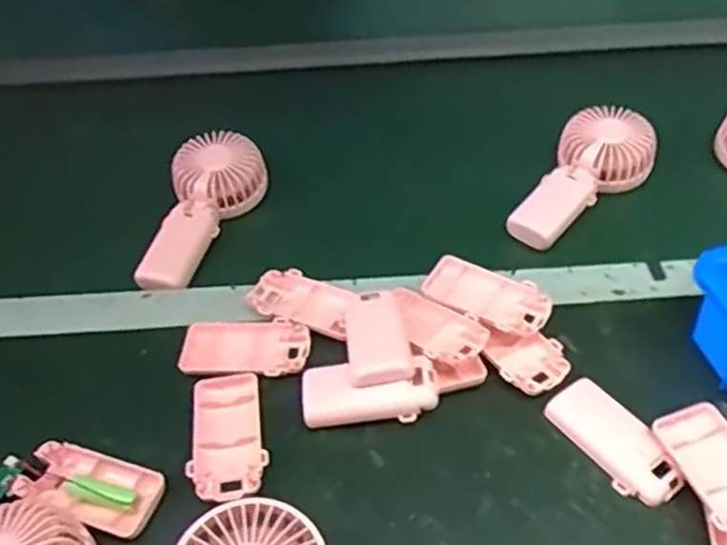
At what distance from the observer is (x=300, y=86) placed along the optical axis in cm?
70.8

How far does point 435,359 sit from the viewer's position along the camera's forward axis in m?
0.513

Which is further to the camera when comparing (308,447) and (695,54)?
(695,54)

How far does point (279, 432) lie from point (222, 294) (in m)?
0.137

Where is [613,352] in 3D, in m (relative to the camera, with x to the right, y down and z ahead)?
(0.195, 0.062, 0.558)

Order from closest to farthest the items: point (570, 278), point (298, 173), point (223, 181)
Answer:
1. point (570, 278)
2. point (223, 181)
3. point (298, 173)

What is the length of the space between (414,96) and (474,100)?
0.082 metres

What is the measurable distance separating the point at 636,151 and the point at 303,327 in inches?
13.97

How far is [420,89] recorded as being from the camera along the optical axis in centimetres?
80.6

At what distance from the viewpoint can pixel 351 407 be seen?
1.603 feet

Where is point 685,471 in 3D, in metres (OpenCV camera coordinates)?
(0.204, 0.126, 0.454)

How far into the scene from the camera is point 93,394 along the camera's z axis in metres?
0.539

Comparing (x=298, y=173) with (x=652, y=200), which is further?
(x=652, y=200)

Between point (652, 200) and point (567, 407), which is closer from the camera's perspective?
point (567, 407)

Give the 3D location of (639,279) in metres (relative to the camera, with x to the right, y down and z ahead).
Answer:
(0.227, 0.006, 0.587)

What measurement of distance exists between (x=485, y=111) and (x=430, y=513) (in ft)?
1.737

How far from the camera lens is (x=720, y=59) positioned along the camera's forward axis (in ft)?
2.808

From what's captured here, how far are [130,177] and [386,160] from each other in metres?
0.287

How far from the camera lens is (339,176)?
2.624 ft

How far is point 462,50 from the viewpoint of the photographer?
2.642 feet

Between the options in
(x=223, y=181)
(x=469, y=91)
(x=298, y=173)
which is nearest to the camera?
(x=223, y=181)

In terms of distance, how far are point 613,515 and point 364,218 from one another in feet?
1.624

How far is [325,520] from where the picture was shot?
45.9 centimetres
